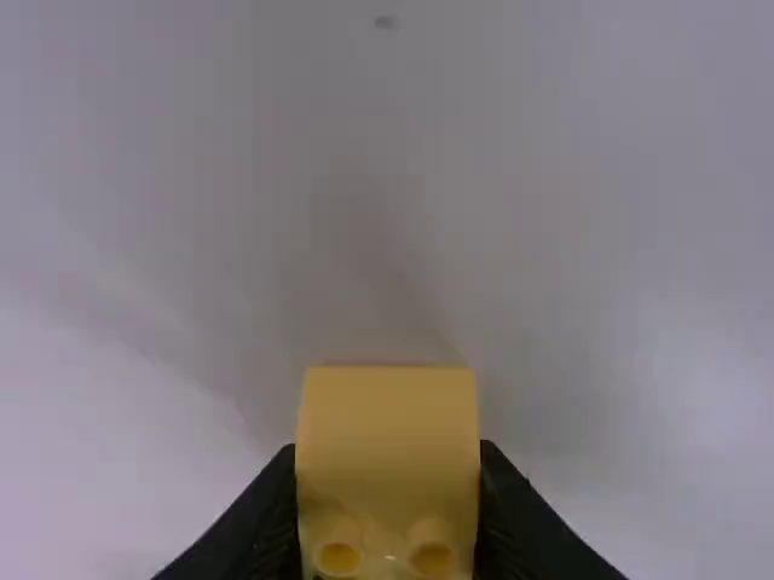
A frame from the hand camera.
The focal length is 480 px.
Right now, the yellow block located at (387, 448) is 1.8 cm from the gripper tips.
